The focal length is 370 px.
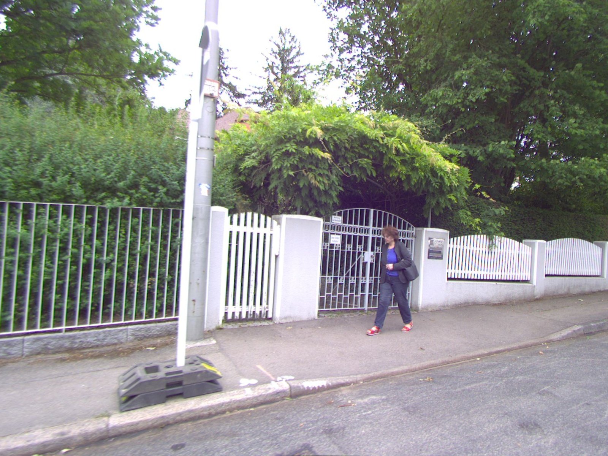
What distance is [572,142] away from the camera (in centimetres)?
828

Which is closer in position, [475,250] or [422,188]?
[422,188]

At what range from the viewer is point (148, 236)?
17.0 feet

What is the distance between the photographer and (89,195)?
189 inches

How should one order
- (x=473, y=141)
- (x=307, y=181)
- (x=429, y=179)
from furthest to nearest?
(x=473, y=141), (x=429, y=179), (x=307, y=181)

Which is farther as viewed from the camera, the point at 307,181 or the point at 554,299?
the point at 554,299

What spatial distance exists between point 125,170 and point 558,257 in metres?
10.1

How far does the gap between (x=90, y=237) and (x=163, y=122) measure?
187cm

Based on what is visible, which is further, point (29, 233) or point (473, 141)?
point (473, 141)

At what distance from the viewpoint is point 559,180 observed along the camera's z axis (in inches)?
312

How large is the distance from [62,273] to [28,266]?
371 mm

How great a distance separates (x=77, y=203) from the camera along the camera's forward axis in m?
4.68

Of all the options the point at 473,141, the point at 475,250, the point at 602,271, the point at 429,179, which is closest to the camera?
the point at 429,179

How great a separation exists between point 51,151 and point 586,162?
934cm

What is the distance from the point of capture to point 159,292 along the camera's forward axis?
5.37 m

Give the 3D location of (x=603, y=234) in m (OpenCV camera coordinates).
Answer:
(9.33, 0.18, 11.16)

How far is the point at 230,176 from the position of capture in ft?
21.3

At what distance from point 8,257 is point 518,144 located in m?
12.0

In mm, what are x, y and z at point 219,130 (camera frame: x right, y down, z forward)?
(-1389, -1552, 6317)

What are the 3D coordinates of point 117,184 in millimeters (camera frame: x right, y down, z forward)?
(-2302, -520, 4788)

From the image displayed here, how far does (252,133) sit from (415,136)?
8.25 ft

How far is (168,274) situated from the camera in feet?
17.7

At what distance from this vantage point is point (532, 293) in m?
8.68
